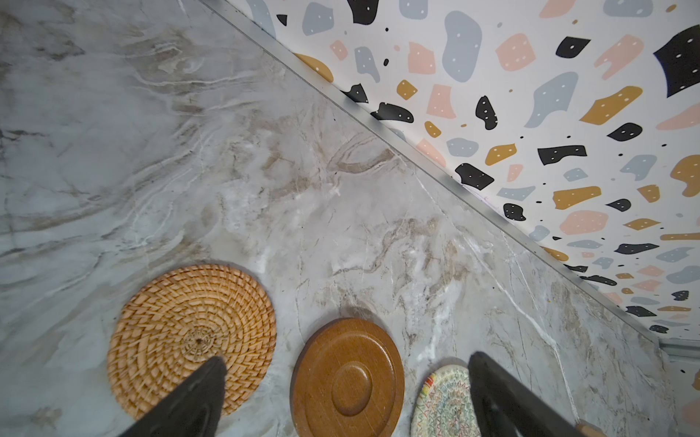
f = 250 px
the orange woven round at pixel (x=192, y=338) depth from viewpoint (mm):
174
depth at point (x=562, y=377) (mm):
359
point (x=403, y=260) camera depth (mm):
282
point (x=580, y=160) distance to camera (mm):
299
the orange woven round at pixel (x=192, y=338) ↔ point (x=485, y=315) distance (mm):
328
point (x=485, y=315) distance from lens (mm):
320
